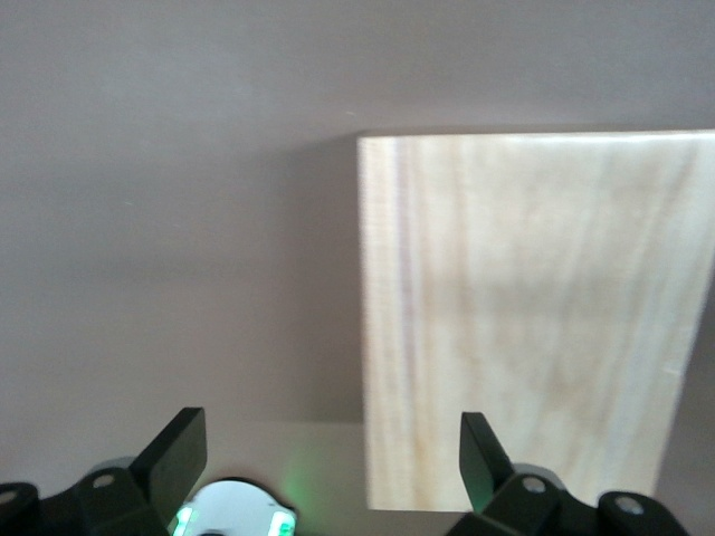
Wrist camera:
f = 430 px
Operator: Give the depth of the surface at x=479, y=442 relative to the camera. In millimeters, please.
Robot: 134 mm
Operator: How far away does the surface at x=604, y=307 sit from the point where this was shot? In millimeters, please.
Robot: 334 mm
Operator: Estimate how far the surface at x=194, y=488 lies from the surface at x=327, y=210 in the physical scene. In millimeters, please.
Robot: 510 mm
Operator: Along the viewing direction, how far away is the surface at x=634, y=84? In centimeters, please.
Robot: 46.9 cm
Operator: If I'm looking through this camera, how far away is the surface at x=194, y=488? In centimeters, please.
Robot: 69.5 cm
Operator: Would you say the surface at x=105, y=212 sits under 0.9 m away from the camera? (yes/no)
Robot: Yes
